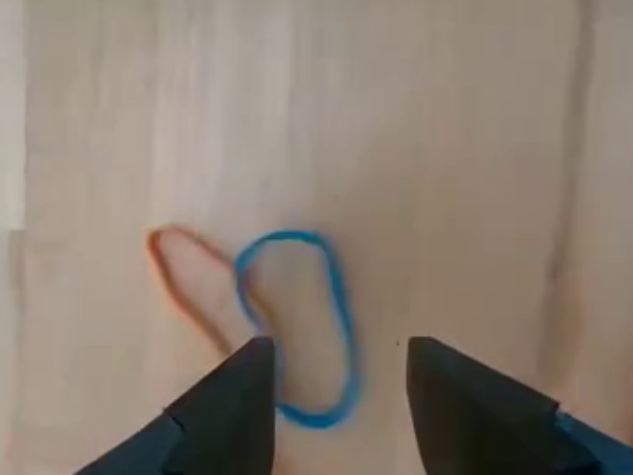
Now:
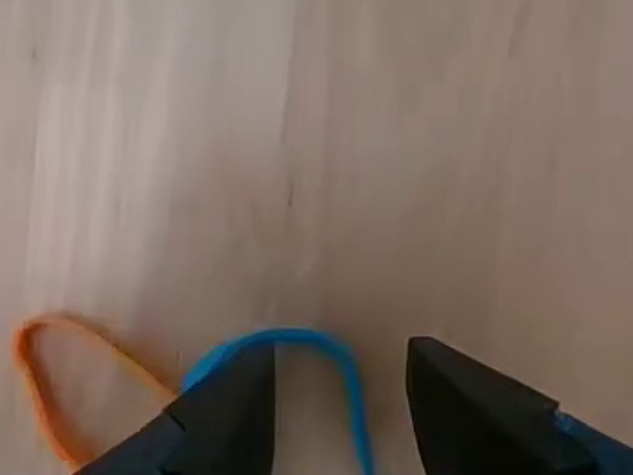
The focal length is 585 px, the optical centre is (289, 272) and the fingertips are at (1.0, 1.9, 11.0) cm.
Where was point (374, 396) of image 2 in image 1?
[349, 276]
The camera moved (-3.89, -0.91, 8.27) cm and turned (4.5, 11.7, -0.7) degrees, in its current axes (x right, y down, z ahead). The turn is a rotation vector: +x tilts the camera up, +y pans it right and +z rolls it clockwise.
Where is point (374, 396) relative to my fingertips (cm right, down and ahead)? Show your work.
Match in image 1: (349, 276)
Lens distortion: small
With the camera's turn undone = (349, 276) rotated by (-4.5, -11.7, 0.7) degrees = (229, 322)
Shift in x = 229 - 374 = -145 px
Pixels from centre = 229 - 289 = -60 px
Depth = (focal length * move right - pixels from centre * move ahead) / shift = (585 * (-3.89) - (-60) * 8.27) / (-145) = (-2275.65 - (-496.2)) / (-145) = -1779.45 / (-145) = 12.3 cm
Right of the camera = (x - centre x) * depth / focal length = (374 - 289) * 12.3 / 585 = 1.8 cm
Down from the camera = (y - centre y) * depth / focal length = (396 - 272) * 12.3 / 585 = 2.6 cm
From the fingertips = (right, down, depth) - fingertips = (1.8, 2.6, 12.3) - (1.0, 1.9, 11.0) = (0.8, 0.7, 1.3) cm
Would the fingertips close on that exact spot? maybe
